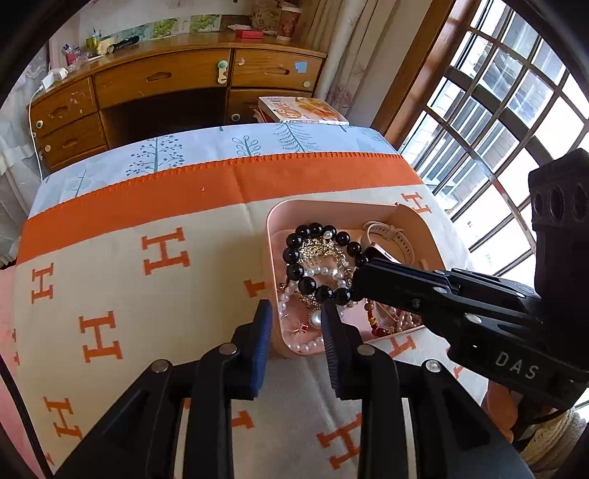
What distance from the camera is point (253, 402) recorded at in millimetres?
146

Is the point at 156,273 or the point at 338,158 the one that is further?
the point at 338,158

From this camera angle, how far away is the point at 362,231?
0.25m

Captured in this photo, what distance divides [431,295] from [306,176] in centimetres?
22.7

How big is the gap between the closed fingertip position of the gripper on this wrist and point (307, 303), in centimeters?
6.2

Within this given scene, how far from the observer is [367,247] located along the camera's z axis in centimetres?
22.1

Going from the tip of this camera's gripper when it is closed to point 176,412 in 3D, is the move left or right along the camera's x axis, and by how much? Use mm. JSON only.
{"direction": "left", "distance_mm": 38}

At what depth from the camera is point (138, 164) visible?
0.24 meters

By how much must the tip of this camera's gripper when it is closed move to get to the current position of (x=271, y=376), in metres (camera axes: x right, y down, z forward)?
(-0.017, 0.065, 0.029)

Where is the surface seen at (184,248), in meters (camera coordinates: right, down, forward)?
(-0.103, -0.002, 0.196)

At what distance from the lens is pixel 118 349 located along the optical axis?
0.14 meters

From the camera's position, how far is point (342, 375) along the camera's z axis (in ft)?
0.23

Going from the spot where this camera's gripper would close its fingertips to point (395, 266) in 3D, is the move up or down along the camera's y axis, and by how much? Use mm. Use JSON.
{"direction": "up", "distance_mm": 25}

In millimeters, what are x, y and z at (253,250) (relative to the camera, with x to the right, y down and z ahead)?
(-38, 0, 212)

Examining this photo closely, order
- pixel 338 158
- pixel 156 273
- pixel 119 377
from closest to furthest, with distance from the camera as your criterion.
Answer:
pixel 119 377 < pixel 156 273 < pixel 338 158

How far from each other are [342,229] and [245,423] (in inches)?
8.31

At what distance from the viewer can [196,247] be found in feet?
0.65

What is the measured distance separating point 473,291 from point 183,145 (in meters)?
0.36

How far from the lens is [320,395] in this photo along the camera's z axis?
15.8cm

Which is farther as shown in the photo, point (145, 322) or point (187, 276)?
point (187, 276)

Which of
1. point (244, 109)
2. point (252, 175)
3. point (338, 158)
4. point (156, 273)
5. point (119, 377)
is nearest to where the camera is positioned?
point (119, 377)

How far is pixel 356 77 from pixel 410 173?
0.61 m

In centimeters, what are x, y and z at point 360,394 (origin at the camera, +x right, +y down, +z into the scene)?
(2.4, 5.1, 6.6)

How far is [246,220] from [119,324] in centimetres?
16.1

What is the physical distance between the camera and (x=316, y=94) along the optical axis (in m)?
0.75

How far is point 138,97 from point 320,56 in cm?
66.3

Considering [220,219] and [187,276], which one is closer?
[187,276]
